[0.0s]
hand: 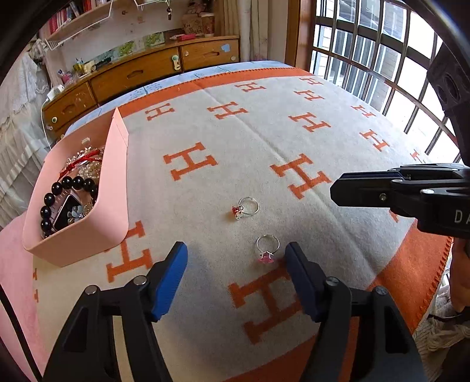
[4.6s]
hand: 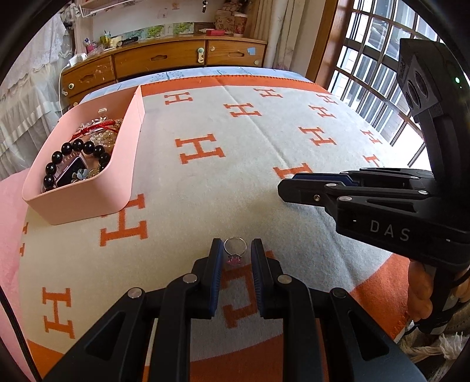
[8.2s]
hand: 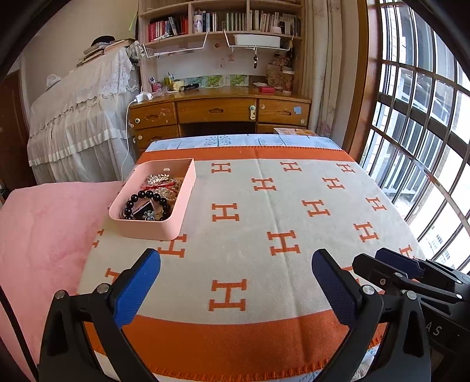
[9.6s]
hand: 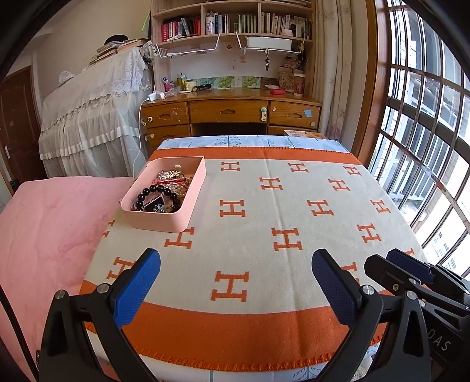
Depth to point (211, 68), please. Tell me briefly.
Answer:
The photo places point (211, 68) at a depth of 1.250 m.
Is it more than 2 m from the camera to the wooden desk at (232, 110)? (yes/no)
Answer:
No.
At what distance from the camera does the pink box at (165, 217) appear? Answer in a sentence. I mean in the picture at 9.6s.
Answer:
The distance between the camera and the pink box at (165, 217) comes out to 0.267 m.
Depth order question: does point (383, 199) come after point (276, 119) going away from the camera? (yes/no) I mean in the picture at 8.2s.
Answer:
No.
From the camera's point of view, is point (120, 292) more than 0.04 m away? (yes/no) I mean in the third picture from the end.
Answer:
Yes.
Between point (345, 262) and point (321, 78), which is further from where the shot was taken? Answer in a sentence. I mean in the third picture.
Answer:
Looking at point (321, 78) and point (345, 262), the one further back is point (321, 78).
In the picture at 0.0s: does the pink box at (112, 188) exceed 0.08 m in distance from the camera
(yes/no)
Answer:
Yes.
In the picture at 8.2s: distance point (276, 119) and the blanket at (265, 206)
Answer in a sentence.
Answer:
Point (276, 119) and the blanket at (265, 206) sit about 0.887 m from each other.
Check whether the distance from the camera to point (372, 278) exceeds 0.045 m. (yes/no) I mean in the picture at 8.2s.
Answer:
Yes.
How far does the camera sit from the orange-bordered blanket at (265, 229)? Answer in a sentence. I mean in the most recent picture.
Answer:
The estimated depth of the orange-bordered blanket at (265, 229) from the camera is 0.295 m.
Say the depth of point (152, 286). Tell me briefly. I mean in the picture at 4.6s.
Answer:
By my estimate, point (152, 286) is 0.106 m from the camera.
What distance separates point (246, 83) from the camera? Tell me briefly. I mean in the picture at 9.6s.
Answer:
The photo places point (246, 83) at a depth of 1.331 m.
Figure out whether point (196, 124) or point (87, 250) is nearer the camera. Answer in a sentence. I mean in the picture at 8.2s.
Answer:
Between point (196, 124) and point (87, 250), the nearer to the camera turns out to be point (87, 250).
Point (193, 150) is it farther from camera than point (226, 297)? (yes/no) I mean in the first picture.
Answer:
Yes.
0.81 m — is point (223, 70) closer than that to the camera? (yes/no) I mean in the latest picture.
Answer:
No.
